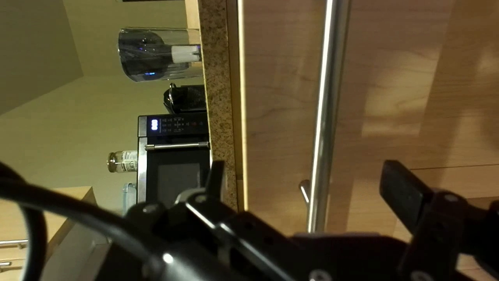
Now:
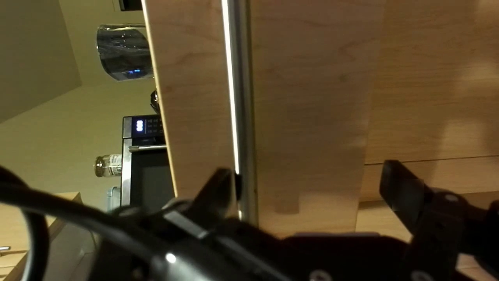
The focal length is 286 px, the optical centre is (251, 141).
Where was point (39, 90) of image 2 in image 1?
[42, 80]
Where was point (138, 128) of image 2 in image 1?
[153, 127]
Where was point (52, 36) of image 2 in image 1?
[54, 26]
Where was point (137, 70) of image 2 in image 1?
[155, 72]
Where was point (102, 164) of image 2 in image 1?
[115, 160]
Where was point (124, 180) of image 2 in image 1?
[140, 177]
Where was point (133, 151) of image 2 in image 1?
[149, 149]
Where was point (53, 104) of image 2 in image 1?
[55, 94]
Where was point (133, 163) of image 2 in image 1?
[149, 161]
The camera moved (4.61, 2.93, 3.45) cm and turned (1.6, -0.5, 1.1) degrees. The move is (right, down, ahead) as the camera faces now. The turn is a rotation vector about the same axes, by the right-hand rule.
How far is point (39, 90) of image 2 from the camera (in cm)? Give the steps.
Match in image 1: (42, 80)
Lens distortion: small
Without the rotation = (42, 80) rotated by (-1.6, 0.5, -1.1) degrees = (46, 93)
Disparity in x = 46 − 39 = 7 px, too small to triangulate
Depth ≈ 331.8 cm
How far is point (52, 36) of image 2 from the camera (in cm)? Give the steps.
Match in image 1: (54, 26)
Lens distortion: small
Without the rotation = (54, 26) rotated by (-1.6, 0.5, -1.1) degrees = (58, 40)
Disparity in x = 58 − 52 = 6 px, too small to triangulate
Depth ≈ 347.9 cm
